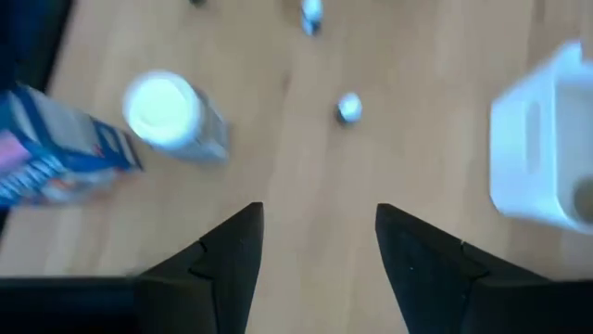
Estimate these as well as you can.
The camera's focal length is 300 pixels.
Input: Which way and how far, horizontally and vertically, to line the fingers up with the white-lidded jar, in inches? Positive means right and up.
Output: (-3.4, 0.7)
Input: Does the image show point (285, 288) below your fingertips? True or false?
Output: True
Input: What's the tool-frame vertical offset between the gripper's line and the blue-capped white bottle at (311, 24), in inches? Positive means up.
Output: 3.2
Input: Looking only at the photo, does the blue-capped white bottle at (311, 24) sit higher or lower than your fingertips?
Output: Higher
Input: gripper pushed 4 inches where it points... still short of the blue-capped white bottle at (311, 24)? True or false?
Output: True
